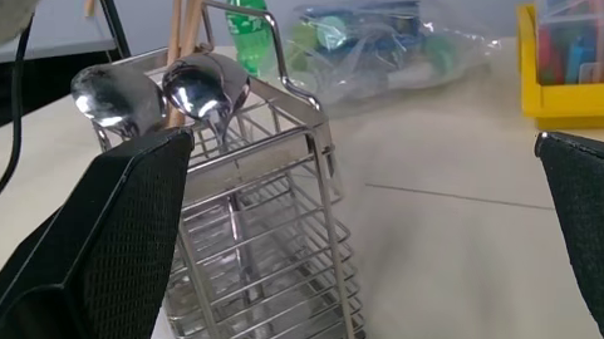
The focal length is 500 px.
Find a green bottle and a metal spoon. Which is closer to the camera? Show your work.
Green bottle: at (258, 48), depth: about 69.4 cm
Metal spoon: at (121, 98), depth: about 22.8 cm
Depths: 22.8 < 69.4
Closer to the camera: metal spoon
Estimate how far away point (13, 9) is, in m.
0.295
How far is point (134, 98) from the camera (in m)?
0.231
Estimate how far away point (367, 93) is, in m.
0.521
